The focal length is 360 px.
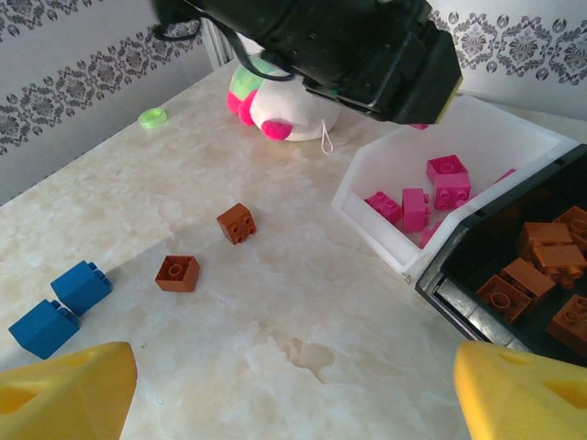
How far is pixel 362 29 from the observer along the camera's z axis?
196 mm

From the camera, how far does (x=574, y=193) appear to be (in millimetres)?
314

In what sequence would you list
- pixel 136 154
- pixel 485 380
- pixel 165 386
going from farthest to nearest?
pixel 136 154 → pixel 165 386 → pixel 485 380

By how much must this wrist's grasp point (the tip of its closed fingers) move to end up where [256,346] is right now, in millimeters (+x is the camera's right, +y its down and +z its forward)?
(-33, 71, 219)

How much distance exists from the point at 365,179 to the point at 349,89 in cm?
15.4

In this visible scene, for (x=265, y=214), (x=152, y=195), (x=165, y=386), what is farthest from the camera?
(x=152, y=195)

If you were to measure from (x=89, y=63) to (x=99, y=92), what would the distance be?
1.88 inches

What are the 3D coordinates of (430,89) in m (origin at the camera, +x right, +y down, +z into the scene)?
(0.085, -0.084, 0.223)

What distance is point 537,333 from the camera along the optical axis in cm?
27.4

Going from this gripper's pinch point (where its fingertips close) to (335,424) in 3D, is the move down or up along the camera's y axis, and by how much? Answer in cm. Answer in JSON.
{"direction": "down", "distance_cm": 11.1}

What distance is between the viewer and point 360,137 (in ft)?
1.604

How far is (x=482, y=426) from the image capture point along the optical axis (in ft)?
0.269

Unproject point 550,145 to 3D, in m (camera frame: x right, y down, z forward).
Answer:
(0.225, -0.069, 0.312)

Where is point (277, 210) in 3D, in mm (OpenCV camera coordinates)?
(-19, -16, 422)

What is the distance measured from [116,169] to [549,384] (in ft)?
1.906

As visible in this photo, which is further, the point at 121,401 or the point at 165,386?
the point at 165,386

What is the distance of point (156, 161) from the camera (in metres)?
0.536

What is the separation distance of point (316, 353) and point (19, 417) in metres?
0.260

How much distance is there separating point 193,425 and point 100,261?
9.06 inches

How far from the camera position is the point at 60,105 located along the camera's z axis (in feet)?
1.971

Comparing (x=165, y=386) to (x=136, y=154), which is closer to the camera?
(x=165, y=386)

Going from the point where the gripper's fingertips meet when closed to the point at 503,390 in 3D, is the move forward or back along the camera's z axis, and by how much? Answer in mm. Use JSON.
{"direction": "back", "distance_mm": 19}

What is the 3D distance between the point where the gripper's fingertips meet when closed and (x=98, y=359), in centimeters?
4.6

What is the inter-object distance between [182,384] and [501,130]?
0.375 meters

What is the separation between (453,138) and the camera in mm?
393

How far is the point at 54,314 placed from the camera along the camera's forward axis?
0.333m

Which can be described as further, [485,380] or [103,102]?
[103,102]
